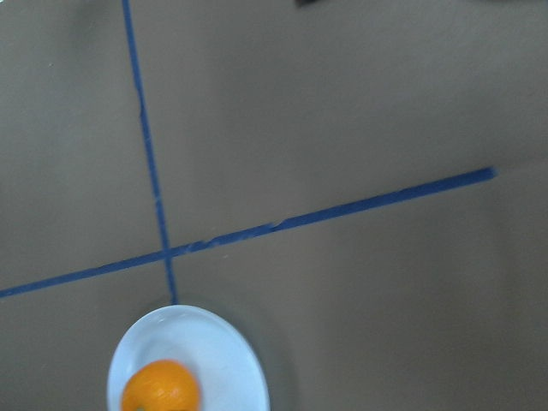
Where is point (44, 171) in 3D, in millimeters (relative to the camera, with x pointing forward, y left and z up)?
(508, 297, 42)

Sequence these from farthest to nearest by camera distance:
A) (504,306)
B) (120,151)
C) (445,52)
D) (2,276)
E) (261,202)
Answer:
(2,276) > (120,151) > (261,202) > (445,52) > (504,306)

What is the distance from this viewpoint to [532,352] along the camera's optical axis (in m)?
0.305

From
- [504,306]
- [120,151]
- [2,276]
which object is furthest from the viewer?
[2,276]

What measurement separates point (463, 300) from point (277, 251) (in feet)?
0.548

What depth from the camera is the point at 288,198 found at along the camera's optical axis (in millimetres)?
384

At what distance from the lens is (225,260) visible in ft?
1.332

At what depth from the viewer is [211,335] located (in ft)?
1.323

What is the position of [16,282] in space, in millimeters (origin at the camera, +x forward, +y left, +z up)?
(516, 338, -102)

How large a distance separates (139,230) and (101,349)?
0.148m

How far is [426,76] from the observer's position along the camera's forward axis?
34.4cm

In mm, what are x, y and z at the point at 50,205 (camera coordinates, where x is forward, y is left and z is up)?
(501, 285, -2)

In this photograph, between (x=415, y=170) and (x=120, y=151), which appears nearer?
(x=415, y=170)

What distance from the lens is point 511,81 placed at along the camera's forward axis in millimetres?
320

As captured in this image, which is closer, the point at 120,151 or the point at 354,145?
the point at 354,145

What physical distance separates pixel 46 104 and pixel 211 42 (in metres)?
0.248

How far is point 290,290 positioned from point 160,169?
0.198 meters

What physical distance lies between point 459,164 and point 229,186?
0.217 meters

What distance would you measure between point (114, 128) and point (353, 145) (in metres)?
0.285

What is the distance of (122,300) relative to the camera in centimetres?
45.2

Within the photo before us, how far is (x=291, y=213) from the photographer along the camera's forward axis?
383 mm

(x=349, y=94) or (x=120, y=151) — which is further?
(x=120, y=151)

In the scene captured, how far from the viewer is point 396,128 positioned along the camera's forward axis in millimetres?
352
